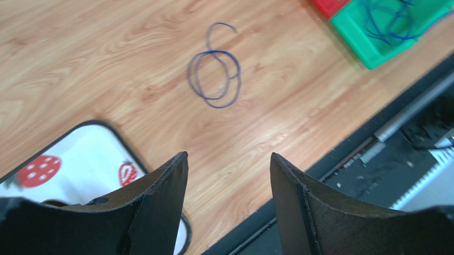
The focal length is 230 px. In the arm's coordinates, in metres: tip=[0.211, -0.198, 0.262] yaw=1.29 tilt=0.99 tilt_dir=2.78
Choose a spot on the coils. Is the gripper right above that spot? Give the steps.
Coils: at (213, 79)
Spot straight below the gripper: (213, 156)
Gap right in the picture ~ -0.002 m
Gap up in the picture ~ 0.136 m
Picture right, in the arm's axes = (cos(yaw), sin(yaw)) = (cos(1.29), sin(1.29)) = (0.277, 0.961)
Picture up, in the arm's axes = (-sin(yaw), cos(yaw)) = (-0.961, 0.277)
Move = gap right * picture right + gap up * picture up = -0.002 * (0.277, 0.961) + 0.136 * (-0.961, 0.277) = (-0.131, 0.036) m
New position = tip + move = (0.211, -0.198) + (-0.131, 0.036) = (0.080, -0.162) m
Distance to move = sqrt((-0.131)**2 + 0.036**2) = 0.136 m
Lined up (within 0.02 m)? 0.136 >= 0.02, so no
